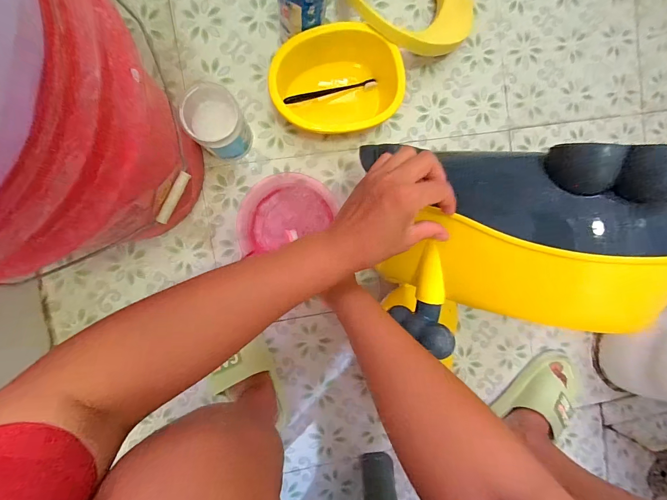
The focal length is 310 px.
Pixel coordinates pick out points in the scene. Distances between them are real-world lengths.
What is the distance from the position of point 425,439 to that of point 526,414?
51.8cm

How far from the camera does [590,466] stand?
690mm

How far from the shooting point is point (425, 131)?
1.996ft

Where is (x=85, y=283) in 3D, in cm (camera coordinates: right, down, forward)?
(-42.8, 5.7, 53.7)

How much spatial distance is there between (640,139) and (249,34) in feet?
2.713

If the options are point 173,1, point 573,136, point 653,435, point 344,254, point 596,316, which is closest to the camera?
point 344,254

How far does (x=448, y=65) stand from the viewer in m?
0.604

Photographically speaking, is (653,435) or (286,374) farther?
(653,435)

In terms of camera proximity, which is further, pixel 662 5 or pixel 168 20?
pixel 662 5

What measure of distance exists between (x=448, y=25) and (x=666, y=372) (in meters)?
0.781

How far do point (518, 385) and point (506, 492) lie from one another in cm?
54.6

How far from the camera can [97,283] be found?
0.538 m

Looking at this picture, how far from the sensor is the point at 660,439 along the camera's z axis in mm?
722

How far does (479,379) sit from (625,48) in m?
0.765

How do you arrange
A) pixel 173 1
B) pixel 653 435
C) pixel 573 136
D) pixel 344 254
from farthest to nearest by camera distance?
pixel 653 435 > pixel 573 136 > pixel 173 1 > pixel 344 254

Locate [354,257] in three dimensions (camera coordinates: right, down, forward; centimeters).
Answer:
(1.8, 0.6, 26.1)

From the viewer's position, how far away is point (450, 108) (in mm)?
611

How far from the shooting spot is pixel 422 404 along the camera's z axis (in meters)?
0.238

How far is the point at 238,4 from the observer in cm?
55.4

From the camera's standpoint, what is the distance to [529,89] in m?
0.625

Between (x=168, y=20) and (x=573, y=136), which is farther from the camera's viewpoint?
(x=573, y=136)

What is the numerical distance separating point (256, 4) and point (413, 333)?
0.614 m

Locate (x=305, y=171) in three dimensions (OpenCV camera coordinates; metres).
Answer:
(-0.052, -0.145, 0.577)
